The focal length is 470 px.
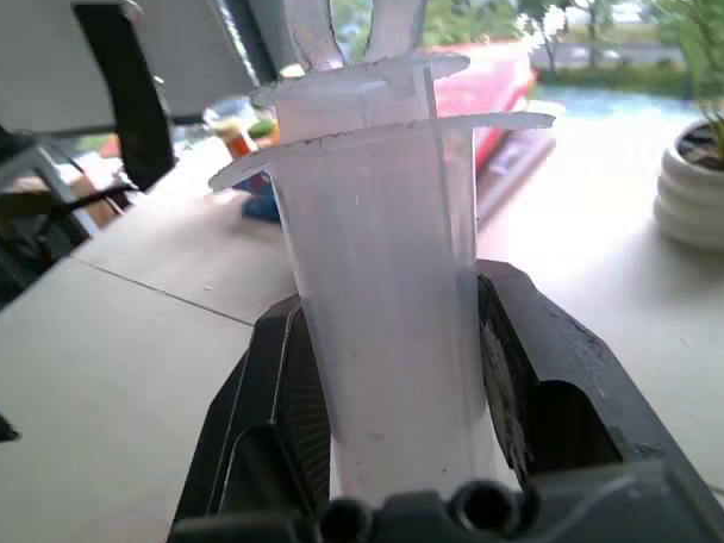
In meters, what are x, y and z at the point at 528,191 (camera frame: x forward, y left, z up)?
(0.471, -0.164, 0.080)

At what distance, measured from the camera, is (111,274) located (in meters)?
0.57

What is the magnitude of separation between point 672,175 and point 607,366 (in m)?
0.36

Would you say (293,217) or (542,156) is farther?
(542,156)

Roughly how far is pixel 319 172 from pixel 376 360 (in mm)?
33

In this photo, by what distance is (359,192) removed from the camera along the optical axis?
7.3cm

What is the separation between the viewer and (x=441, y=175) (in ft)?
0.24

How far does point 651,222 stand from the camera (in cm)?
40.4

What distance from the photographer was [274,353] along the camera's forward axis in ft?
0.24

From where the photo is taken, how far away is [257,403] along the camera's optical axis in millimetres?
64

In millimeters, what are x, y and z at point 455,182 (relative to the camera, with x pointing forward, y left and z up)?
(76, -15, 14)

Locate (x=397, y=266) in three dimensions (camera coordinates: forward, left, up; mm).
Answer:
(77, -6, 1)

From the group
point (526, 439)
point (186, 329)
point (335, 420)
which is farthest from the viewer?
point (186, 329)

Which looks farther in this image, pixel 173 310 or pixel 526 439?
pixel 173 310

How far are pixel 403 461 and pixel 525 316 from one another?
1.54 inches

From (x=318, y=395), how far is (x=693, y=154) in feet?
1.25

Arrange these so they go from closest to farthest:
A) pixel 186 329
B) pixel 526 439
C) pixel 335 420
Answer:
pixel 526 439
pixel 335 420
pixel 186 329

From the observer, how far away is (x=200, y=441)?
62 millimetres

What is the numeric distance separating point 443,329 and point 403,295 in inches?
0.39

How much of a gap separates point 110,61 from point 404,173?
0.99 meters

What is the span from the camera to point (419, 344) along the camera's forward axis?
8.1 centimetres

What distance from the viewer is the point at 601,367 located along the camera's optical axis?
63mm
